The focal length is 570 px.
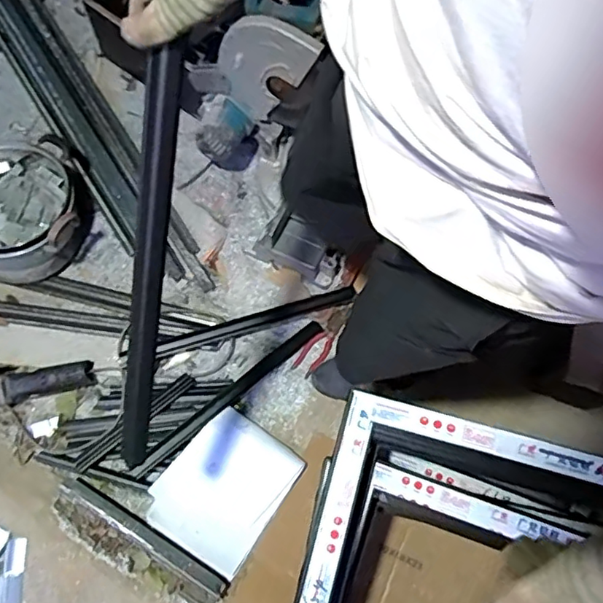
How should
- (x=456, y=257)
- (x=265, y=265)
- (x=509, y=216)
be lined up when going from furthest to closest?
(x=265, y=265)
(x=456, y=257)
(x=509, y=216)

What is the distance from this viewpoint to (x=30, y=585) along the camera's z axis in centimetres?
104.6

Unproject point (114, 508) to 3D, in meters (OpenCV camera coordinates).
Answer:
(-0.368, 0.409, 1.082)

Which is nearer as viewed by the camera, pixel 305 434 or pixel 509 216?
pixel 509 216

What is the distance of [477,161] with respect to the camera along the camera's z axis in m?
0.349

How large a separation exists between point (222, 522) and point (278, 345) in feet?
1.320

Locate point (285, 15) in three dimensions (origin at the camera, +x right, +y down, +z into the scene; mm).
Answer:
(-31, -504, 1045)

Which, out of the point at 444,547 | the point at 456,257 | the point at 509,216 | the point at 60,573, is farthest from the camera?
the point at 444,547

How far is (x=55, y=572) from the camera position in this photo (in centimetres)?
105.6

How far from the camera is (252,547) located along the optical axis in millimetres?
1137

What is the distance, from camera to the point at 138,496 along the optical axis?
114.6cm

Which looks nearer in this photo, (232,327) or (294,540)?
(294,540)

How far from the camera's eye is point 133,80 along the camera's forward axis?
5.055ft

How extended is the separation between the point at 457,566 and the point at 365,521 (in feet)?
1.419

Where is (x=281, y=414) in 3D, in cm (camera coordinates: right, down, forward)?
(-4.7, 25.4, 126.9)

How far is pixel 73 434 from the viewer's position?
1.182 meters

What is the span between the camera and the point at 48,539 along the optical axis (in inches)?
42.23

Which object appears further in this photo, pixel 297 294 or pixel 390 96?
pixel 297 294

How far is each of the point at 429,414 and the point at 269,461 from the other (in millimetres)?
440

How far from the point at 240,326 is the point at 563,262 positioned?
37.40 inches

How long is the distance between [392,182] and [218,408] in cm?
87.2

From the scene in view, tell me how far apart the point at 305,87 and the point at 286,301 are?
0.449 m

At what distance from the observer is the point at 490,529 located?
898 millimetres
